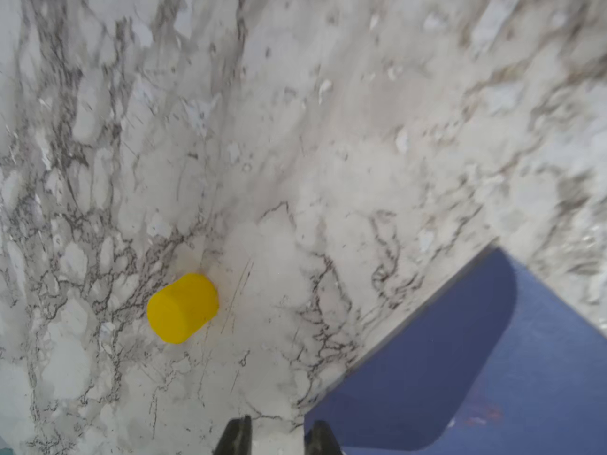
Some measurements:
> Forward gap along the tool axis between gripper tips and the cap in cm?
5.7 centimeters
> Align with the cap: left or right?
left
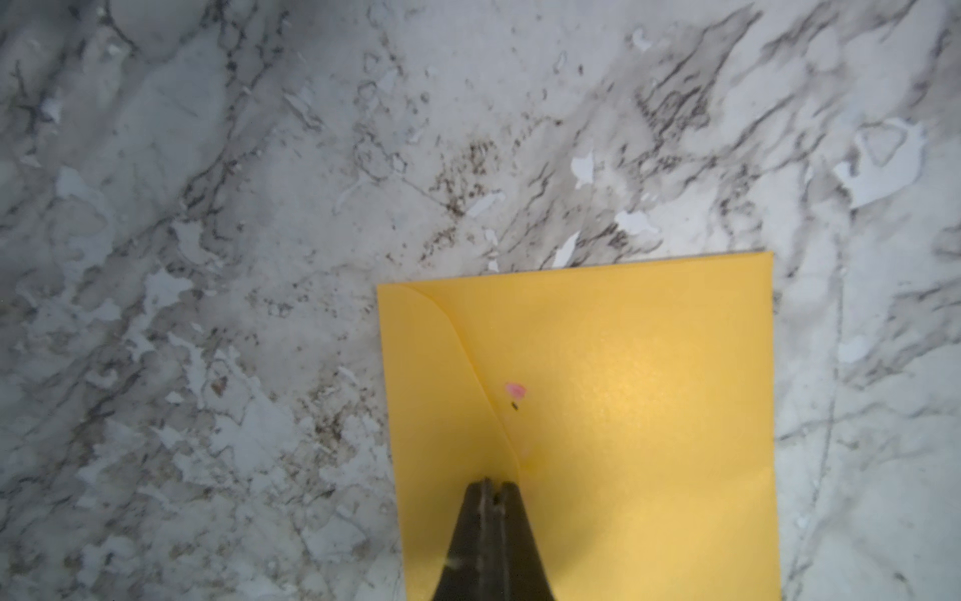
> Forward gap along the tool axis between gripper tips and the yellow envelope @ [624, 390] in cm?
0.6 centimeters
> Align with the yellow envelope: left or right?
right
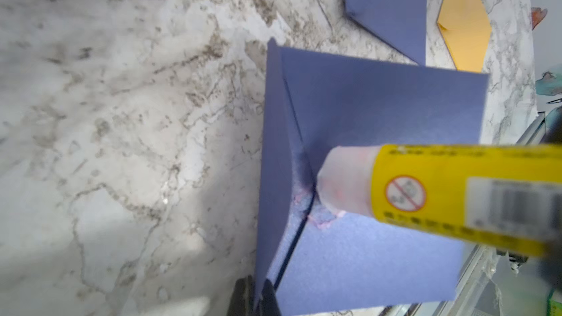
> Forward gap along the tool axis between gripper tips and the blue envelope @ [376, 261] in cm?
1.9 centimeters
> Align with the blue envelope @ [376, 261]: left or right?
right
